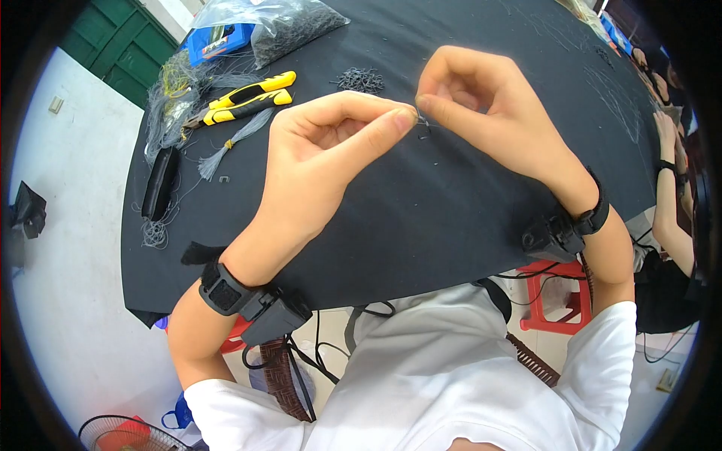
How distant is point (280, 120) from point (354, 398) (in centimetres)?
25.4

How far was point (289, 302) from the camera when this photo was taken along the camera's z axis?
0.555ft

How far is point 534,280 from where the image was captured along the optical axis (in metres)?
0.700

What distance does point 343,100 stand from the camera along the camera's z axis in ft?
0.378

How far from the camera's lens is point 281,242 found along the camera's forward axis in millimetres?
134

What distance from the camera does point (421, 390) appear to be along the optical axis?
177 mm

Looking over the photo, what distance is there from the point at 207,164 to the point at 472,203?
0.305 metres

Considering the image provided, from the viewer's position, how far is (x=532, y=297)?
2.357 feet

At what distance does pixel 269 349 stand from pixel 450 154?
33.0 centimetres

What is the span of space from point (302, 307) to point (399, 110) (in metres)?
0.159

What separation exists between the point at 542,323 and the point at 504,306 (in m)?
0.650

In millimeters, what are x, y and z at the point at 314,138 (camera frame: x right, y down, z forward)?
(-28, -54, 132)

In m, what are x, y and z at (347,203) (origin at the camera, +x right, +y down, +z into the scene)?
(-0.012, -0.021, 0.207)

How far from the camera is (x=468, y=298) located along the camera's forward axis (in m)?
0.319

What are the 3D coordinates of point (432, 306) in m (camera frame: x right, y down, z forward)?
(0.104, 0.115, 0.307)

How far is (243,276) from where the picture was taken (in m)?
0.141

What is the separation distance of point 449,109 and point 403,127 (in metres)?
0.034

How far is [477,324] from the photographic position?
0.300 metres
